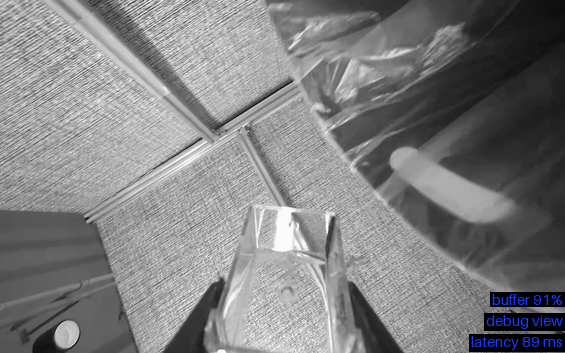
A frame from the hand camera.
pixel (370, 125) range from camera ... 18.9 centimetres
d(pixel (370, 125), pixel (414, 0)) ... 8.8 centimetres
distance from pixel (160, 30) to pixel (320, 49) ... 37.6 centimetres
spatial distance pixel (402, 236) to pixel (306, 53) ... 66.9 centimetres
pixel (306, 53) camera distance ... 18.5 centimetres
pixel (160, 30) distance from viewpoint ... 41.4 centimetres
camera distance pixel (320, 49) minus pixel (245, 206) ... -58.7 centimetres
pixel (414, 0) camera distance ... 16.5 centimetres
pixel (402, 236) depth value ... 70.4 centimetres
